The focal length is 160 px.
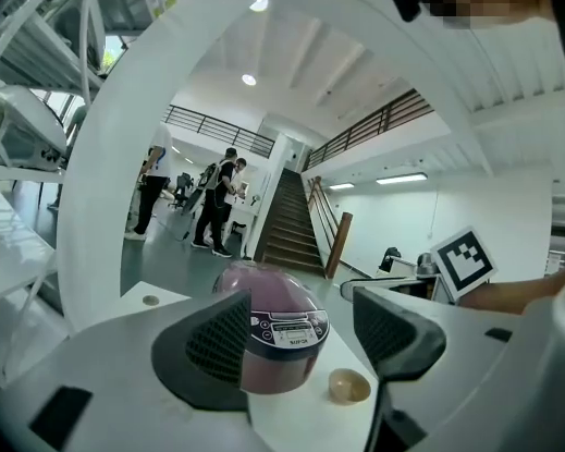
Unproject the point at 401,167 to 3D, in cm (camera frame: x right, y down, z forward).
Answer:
(242.7, -119.1, 271.8)

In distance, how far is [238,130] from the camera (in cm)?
597.5

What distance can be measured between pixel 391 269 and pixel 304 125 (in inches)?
269.63

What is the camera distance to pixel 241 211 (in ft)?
8.57

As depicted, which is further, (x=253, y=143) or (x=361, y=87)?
(x=253, y=143)

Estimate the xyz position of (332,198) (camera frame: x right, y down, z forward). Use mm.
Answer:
(1750, -950, 5502)

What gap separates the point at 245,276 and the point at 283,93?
8143 mm

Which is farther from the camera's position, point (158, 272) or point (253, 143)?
point (253, 143)

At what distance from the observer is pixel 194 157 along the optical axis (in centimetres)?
626.4

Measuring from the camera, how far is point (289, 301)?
1.150 ft

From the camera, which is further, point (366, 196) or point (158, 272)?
point (366, 196)

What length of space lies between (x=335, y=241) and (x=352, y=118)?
6.25m

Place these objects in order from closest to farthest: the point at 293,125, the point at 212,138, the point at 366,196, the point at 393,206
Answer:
the point at 393,206
the point at 366,196
the point at 212,138
the point at 293,125

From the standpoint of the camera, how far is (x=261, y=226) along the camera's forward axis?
252.0cm

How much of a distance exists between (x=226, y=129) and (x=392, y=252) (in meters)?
7.02

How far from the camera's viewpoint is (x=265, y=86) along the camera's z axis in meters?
5.71

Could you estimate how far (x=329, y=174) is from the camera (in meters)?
4.46

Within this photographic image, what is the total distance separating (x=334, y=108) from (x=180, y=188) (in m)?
6.99

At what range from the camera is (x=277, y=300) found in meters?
0.34

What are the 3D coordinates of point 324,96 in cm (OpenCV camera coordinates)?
(164.9, -540.4, 547.5)

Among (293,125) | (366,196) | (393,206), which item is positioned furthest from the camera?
(293,125)

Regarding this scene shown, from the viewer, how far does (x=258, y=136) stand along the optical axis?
20.331 feet

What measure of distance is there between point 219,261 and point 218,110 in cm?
641.0
